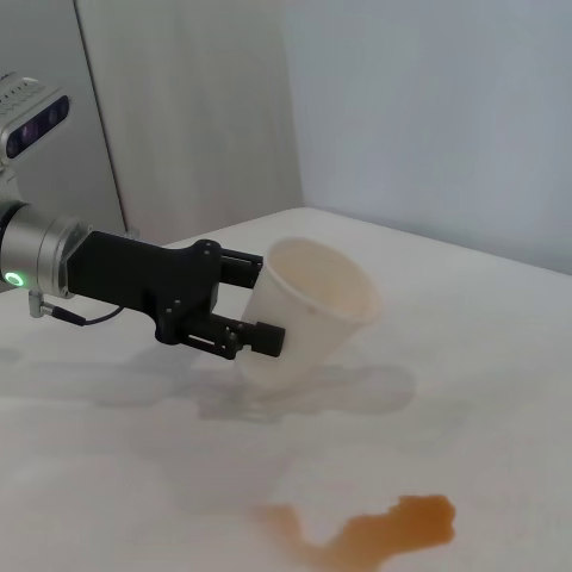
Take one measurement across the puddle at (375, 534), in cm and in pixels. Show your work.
Real size ≈ 8.2 cm
Edges: (276, 541), (454, 529)
Size in pixels = √((454 - 276)² + (541 - 529)²) = 178 px
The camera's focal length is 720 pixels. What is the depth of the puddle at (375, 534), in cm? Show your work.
Depth = focal length × real size / size in pixels = 720 × 8.2 / 178 = 33.2 cm
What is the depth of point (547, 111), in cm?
55.8
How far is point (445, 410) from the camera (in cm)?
43.2
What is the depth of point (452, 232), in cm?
69.4
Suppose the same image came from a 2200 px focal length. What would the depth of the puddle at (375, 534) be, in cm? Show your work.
Depth = focal length × real size / size in pixels = 2200 × 8.2 / 178 = 101.3 cm
